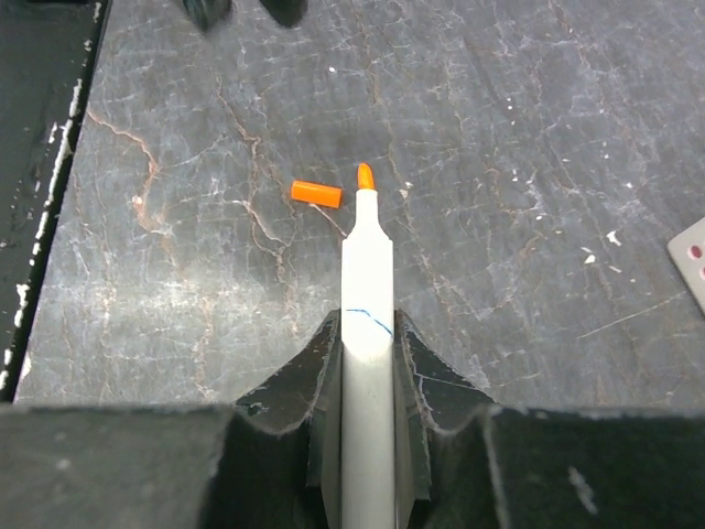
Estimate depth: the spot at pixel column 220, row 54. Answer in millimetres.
About 341 mm
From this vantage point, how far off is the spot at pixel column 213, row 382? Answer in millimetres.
About 260 mm
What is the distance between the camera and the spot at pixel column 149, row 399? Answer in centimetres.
About 25.5 cm
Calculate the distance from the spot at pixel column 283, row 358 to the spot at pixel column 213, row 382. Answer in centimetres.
About 3.9 cm
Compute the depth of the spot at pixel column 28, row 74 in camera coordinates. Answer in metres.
About 0.322 m
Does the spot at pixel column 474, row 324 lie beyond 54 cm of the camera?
No
